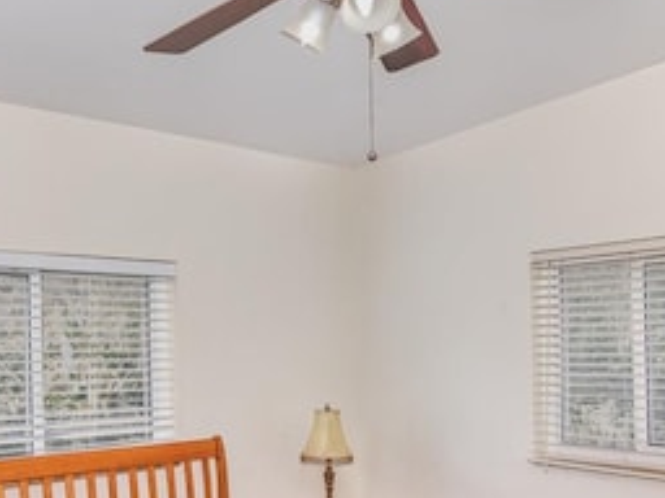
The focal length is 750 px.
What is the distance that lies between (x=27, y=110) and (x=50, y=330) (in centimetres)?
94

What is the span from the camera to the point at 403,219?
4.15 meters

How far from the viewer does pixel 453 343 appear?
3820 mm

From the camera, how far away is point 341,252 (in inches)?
170

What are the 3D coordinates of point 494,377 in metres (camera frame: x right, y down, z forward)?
(0.76, 0.63, 3.62)

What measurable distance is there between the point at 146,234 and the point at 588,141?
198cm

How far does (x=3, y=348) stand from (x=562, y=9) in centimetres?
242

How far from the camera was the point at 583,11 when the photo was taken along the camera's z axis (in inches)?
104

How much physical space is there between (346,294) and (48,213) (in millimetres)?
1786

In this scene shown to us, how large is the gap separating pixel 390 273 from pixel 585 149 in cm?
122

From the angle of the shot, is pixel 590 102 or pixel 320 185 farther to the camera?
pixel 320 185

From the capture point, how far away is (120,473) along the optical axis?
3107mm

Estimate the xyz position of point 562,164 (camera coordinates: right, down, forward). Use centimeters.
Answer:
(99, -35, 348)

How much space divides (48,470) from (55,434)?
0.74 ft

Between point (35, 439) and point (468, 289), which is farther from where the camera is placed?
point (468, 289)

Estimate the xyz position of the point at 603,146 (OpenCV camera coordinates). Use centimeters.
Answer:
(111, -40, 335)

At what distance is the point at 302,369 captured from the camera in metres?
4.00

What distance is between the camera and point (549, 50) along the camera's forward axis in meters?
2.96

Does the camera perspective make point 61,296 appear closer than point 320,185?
Yes

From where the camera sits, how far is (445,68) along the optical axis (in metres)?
3.07

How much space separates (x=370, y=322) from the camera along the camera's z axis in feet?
14.0
